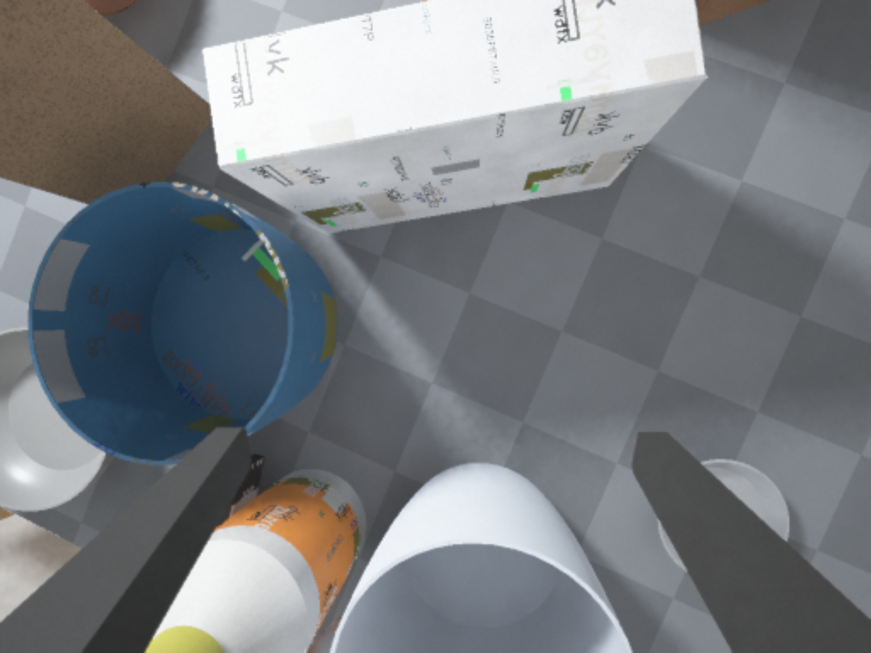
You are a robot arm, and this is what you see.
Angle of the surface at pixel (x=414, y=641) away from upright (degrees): 5
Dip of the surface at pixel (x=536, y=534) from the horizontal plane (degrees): 89
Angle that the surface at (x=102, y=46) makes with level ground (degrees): 90
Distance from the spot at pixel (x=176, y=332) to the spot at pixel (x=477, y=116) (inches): 8
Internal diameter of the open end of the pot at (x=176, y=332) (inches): 5
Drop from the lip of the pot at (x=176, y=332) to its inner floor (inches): 3
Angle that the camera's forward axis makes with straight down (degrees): 6
